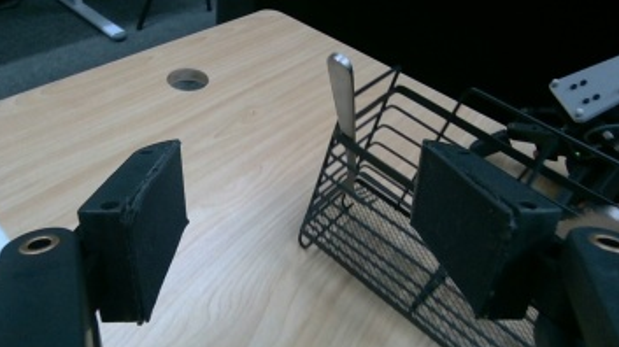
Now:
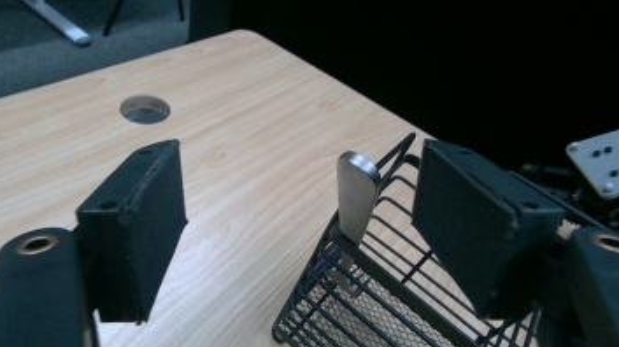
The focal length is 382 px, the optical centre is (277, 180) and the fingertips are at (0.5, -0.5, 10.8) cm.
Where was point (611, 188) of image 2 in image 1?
[581, 112]
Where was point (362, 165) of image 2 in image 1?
[341, 59]
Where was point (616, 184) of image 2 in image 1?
[585, 109]
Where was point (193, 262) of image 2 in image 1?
[234, 192]
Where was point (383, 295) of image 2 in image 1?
[389, 213]
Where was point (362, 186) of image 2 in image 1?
[343, 76]
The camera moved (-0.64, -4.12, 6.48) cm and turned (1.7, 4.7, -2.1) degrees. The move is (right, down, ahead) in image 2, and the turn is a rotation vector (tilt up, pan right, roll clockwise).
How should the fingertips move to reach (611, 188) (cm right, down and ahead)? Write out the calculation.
Match in image 1: (581, 112)
Lens distortion: small
Without the rotation = (581, 112) rotated by (-1.7, -4.7, 2.1) degrees = (534, 137)
Disparity in x = 534 - 611 = -77 px
Pixels from centre = 534 - 277 = 257 px
Depth = (focal length * move right - pixels from centre * move ahead) / disparity = (382 * (-0.64) - 257 * 6.48) / (-77) = (-244.48 - 1665.36) / (-77) = -1909.84 / (-77) = 24.8 cm
Right of the camera: about 21.9 cm
Down from the camera: about 0.5 cm
Offset = (right, down, depth) - fingertips = (21.9, 0.5, 24.8) - (0.5, -0.5, 10.8) = (21.4, 1.0, 14.0) cm
If I closed now, would that point be between the fingertips? no
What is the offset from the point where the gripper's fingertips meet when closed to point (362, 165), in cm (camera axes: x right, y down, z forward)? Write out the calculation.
Match in image 1: (341, 59)
Lens distortion: small
Without the rotation = (341, 59) rotated by (-1.7, -4.7, 2.1) degrees = (313, 74)
Disparity in y = 74 - 165 = -91 px
Pixels from centre = 74 - 180 = -106 px
Depth = (focal length * move down - pixels from centre * move ahead) / disparity = (382 * (-4.12) - (-106) * 6.48) / (-91) = (-1573.84 - (-686.88)) / (-91) = -886.96 / (-91) = 9.7 cm
Right of the camera = (x - centre x) * depth / focal length = (362 - 277) * 9.7 / 382 = 2.2 cm
Down from the camera = (y - centre y) * depth / focal length = (165 - 180) * 9.7 / 382 = -0.4 cm
Offset = (right, down, depth) - fingertips = (2.2, -0.4, 9.7) - (0.5, -0.5, 10.8) = (1.7, 0.1, -1.1) cm
If I closed now, would that point be between the fingertips? yes
